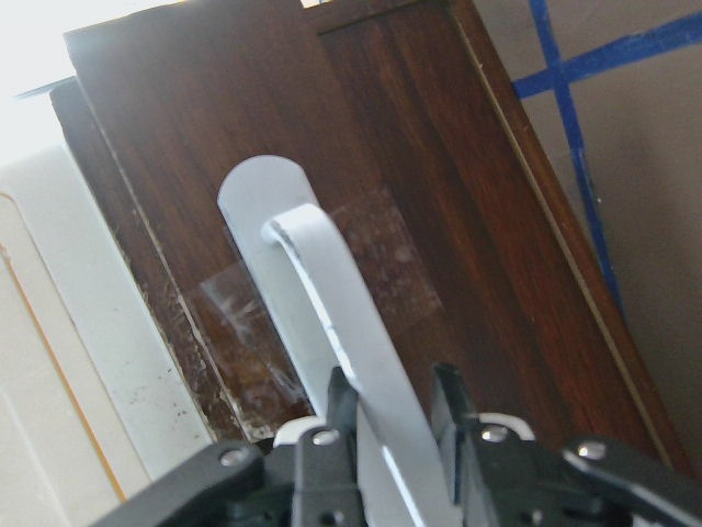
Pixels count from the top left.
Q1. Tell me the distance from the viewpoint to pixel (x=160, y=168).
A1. around 15.5cm

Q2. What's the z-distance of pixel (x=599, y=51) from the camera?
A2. around 21.0cm

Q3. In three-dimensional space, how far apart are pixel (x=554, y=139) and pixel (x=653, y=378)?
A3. around 13.3cm

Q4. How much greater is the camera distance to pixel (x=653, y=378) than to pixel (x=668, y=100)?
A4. around 7.1cm

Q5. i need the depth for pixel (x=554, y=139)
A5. around 25.4cm

